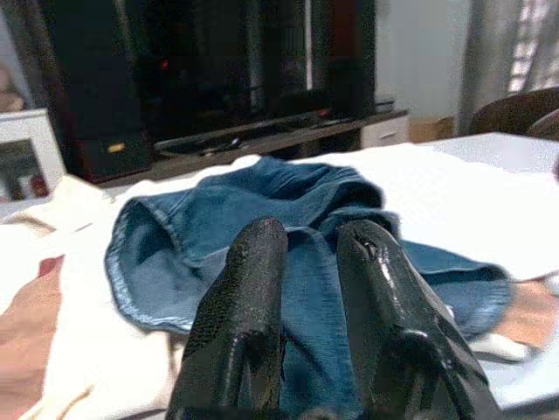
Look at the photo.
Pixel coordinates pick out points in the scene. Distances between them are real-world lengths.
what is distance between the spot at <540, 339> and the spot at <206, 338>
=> 242 mm.
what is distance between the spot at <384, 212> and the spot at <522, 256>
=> 137 mm.
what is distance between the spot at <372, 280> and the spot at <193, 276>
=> 212 mm.
